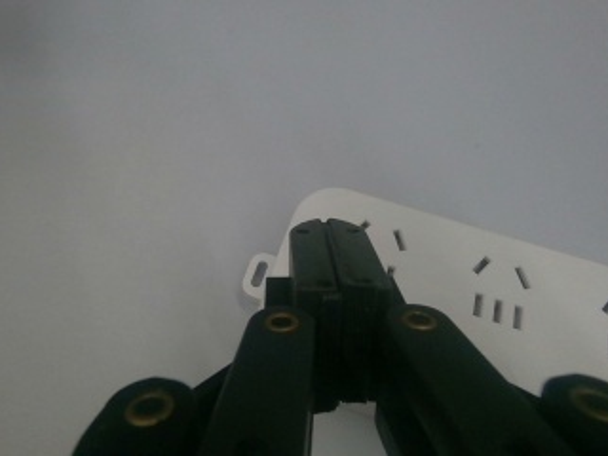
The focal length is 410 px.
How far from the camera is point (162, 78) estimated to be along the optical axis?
0.213m

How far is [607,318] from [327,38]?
0.186 meters

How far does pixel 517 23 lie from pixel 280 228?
197 mm

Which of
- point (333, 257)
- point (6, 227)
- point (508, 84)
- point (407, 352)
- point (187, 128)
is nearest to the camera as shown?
point (407, 352)

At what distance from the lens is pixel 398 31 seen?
0.791 ft

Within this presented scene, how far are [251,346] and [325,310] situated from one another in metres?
0.018

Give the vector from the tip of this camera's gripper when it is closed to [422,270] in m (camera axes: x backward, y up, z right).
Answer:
(-0.028, -0.008, 0.037)

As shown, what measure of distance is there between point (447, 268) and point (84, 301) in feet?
0.447

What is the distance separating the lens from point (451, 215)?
188mm

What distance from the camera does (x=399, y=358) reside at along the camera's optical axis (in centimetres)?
6.4

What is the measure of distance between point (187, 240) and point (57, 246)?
54 millimetres

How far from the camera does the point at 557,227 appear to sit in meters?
0.190

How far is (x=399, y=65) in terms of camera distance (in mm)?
228

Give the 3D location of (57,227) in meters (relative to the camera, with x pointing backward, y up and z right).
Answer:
(-0.171, 0.000, -0.106)

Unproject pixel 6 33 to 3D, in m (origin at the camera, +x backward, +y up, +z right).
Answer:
(-0.219, 0.109, -0.166)

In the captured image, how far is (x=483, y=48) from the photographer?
239 millimetres

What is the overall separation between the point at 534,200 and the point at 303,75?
5.07 inches

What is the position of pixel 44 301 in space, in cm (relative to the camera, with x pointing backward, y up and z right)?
(-15.6, -2.9, -10.2)

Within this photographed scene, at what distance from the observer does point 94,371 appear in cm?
14.6

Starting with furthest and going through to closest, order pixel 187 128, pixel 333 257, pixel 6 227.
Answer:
pixel 187 128, pixel 6 227, pixel 333 257

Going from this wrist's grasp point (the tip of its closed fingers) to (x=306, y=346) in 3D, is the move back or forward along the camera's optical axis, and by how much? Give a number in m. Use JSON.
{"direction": "back", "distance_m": 0.049}

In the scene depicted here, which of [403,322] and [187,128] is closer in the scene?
[403,322]

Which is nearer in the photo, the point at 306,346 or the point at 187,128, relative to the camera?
the point at 306,346

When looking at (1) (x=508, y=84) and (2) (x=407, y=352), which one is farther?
(1) (x=508, y=84)

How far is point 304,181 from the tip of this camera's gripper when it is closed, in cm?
8.2

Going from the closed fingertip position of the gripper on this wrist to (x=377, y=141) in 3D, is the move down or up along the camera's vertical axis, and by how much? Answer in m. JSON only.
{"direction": "up", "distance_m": 0.048}

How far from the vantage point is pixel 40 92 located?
0.203 m
